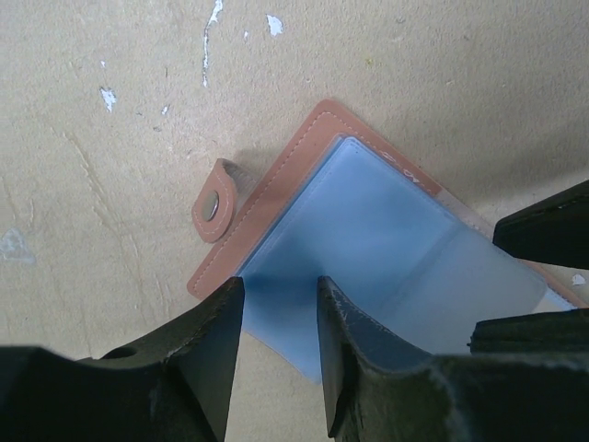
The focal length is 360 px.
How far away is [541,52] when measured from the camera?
0.419 feet

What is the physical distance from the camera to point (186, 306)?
168mm

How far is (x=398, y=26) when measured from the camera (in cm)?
12.8

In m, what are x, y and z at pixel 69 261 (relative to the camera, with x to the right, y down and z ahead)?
(-0.106, 0.017, 0.164)

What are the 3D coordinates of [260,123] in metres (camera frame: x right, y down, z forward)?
(-0.015, -0.039, 0.141)

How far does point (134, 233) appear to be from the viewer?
158 millimetres

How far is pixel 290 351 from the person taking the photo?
0.550 feet

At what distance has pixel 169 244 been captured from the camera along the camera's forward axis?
6.24 inches

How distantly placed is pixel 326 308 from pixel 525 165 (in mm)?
100

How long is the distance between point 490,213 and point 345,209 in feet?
0.20

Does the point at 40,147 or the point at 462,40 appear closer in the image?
the point at 462,40

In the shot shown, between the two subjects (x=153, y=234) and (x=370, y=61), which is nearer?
(x=370, y=61)

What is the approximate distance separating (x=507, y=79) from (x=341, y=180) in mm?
71

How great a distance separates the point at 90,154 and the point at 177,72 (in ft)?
0.17

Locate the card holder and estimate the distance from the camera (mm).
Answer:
(386, 231), 143 mm

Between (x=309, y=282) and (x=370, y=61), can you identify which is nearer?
(x=370, y=61)

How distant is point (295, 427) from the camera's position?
0.19 meters

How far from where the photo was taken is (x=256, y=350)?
6.85 inches
